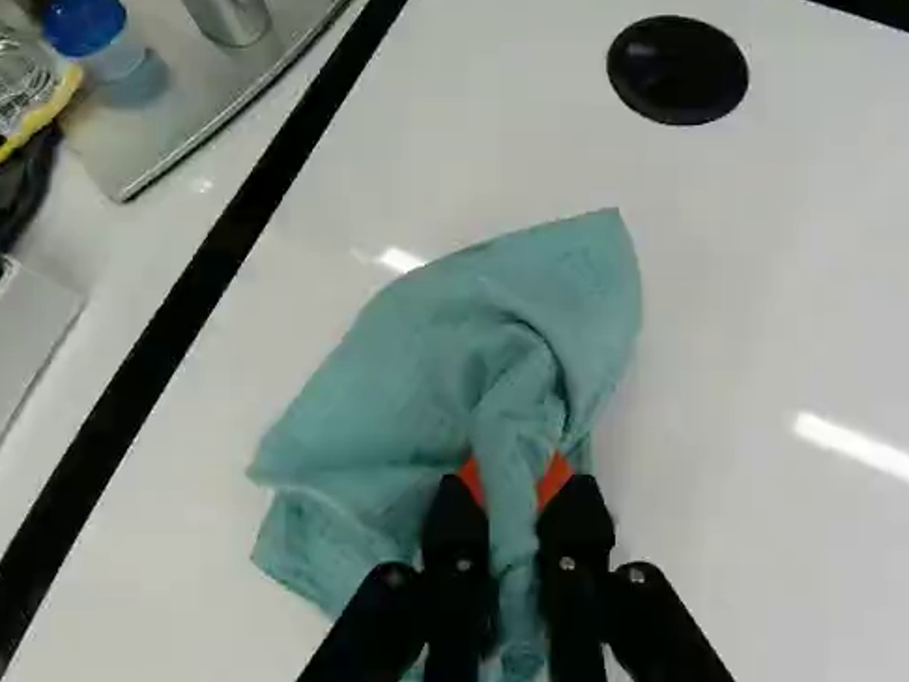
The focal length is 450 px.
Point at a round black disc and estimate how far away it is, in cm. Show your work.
Pixel: (676, 70)
Edges: (608, 70), (747, 70)
Span in the image = 747 − 608 = 139 px
Physical span ≈ 8.8 cm
Depth = focal length × physical span ÷ span in the image = 450 × 8.8 ÷ 139 = 28.5 cm
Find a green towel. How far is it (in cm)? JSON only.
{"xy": [489, 355], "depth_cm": 16.3}
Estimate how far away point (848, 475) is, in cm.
21.6
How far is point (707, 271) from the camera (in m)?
0.245
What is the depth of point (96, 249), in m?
0.312
